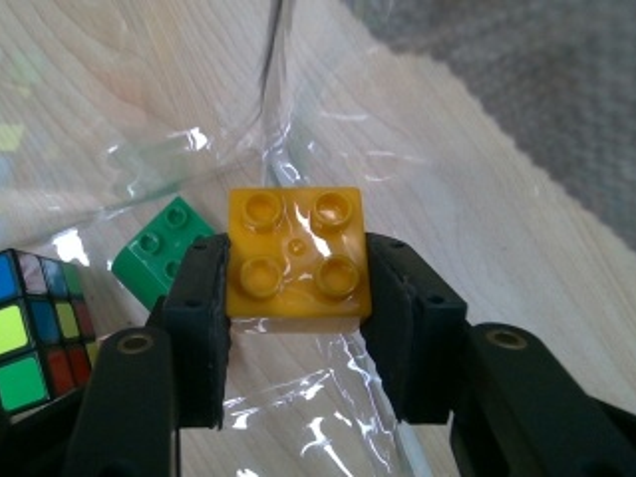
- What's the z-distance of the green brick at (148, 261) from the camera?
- 7.4 inches
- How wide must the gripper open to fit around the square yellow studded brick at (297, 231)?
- 1.2 inches
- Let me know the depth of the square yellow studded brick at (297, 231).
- 3.8 inches
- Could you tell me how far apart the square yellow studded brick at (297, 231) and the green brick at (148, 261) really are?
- 4.2 inches
